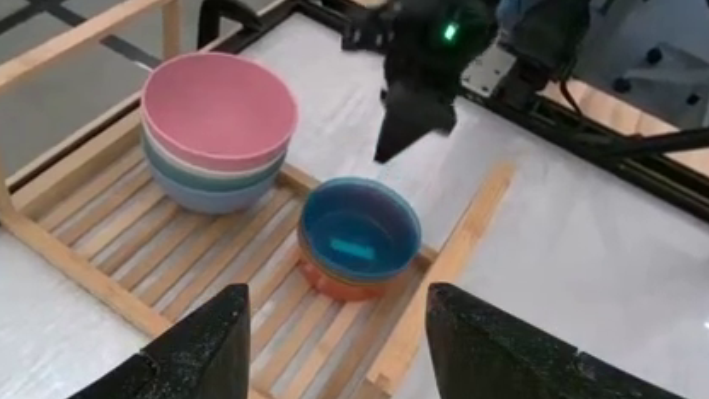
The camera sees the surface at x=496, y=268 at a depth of 65.4 centimeters.
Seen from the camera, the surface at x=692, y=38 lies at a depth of 314.9 centimeters.
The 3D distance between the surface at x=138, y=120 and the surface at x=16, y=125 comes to 141.4 centimeters.
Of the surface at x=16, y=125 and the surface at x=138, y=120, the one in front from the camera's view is the surface at x=138, y=120.
